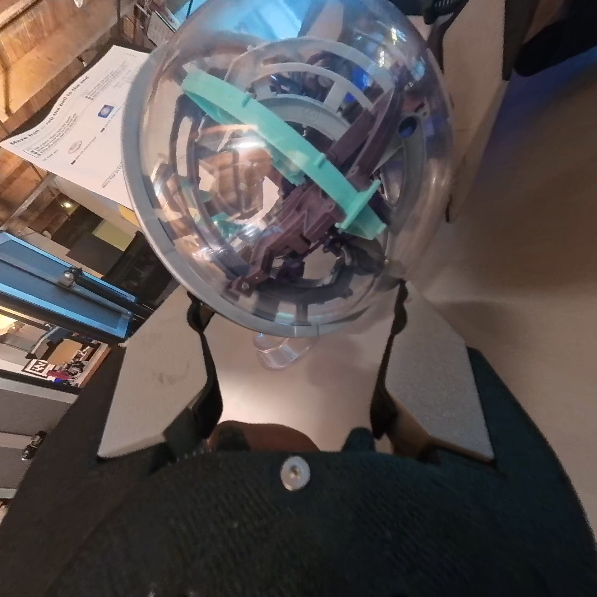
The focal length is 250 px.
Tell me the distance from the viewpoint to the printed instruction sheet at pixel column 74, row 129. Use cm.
About 41.6 centimetres

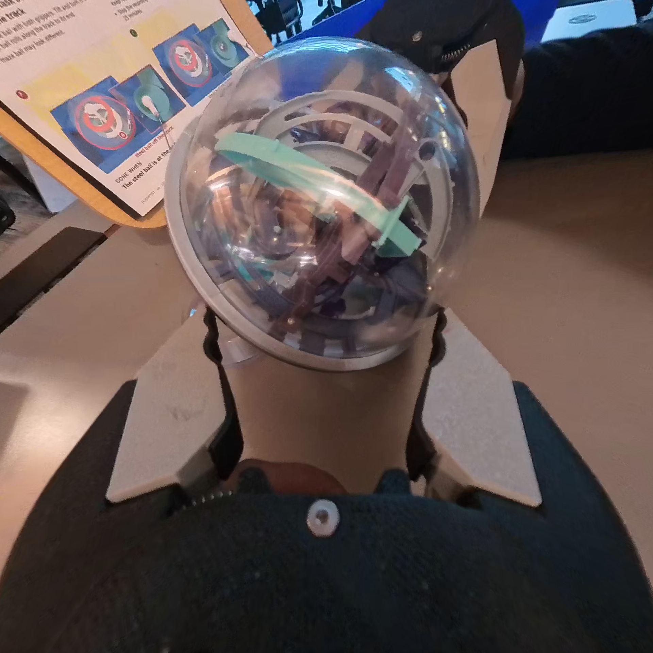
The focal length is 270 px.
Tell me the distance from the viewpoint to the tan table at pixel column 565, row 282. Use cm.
About 20.1 centimetres

